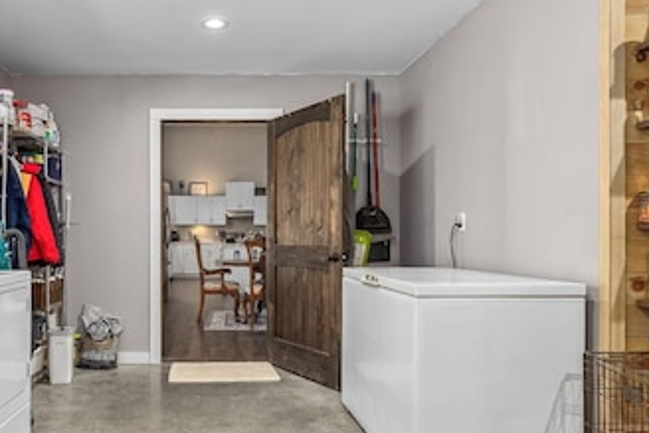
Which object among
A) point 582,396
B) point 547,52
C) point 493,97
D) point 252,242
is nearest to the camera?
point 582,396

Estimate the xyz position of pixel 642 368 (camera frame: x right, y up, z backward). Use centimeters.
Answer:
(112, -56, -235)

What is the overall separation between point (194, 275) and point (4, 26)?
25.0ft

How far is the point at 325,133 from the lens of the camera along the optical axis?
13.1ft

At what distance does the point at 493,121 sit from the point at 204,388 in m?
2.32

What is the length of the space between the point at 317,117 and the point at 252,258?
3005mm

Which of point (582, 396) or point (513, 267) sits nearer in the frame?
point (582, 396)

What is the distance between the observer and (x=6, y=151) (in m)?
3.14

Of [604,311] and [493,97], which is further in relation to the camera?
[493,97]

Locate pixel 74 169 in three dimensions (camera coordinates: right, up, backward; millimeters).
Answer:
(-1974, 377, -4356)

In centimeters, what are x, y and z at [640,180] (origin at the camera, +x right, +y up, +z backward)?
(112, 12, -242)

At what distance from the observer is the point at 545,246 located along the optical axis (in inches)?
110

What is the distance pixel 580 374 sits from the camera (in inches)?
93.5

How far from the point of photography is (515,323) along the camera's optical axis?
2.32 meters

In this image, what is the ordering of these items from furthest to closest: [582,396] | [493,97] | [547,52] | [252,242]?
[252,242], [493,97], [547,52], [582,396]

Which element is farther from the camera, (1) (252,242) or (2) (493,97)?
(1) (252,242)

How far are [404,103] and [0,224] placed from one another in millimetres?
3094

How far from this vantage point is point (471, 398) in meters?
2.27

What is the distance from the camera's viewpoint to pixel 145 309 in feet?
14.4

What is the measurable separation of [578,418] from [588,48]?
4.63 feet

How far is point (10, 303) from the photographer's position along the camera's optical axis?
2.07 meters

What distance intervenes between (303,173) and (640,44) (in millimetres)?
2211

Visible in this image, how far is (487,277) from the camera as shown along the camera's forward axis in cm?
269
